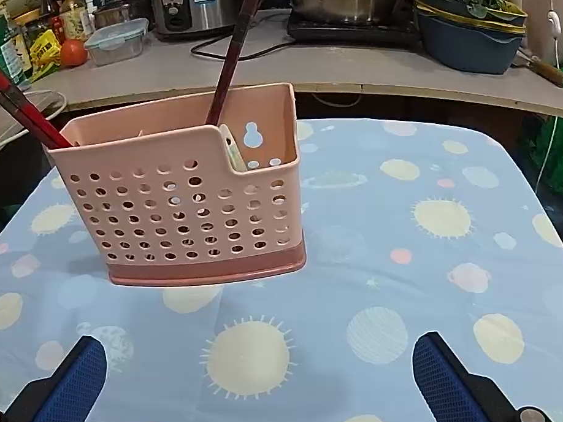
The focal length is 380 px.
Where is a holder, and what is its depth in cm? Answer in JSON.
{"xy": [184, 203], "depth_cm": 27.5}
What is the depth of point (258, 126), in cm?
30.1
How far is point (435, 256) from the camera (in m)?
0.322
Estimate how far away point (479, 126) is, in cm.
64.8
